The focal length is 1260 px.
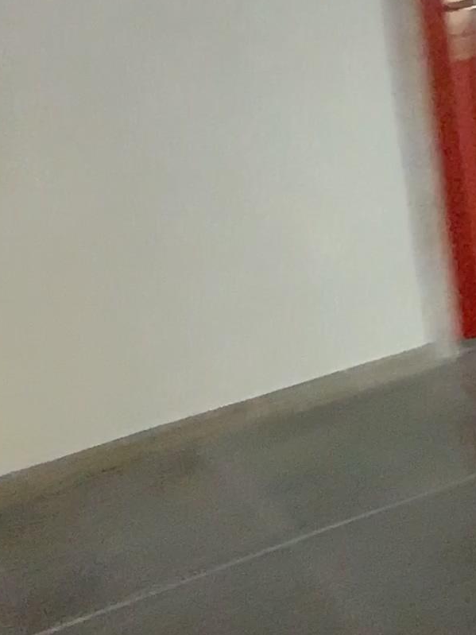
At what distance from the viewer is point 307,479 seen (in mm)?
3146

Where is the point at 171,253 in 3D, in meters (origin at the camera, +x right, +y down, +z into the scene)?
(-0.18, -0.17, 3.34)

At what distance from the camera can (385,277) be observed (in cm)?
360

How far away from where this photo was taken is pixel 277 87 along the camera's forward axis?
3323 millimetres

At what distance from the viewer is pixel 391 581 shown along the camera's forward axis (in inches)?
105

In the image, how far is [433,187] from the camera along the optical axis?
11.8ft

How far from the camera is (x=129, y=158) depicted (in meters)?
3.23

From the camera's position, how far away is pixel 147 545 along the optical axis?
9.77 feet

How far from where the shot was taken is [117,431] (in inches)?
134

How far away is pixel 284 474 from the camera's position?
10.5 feet
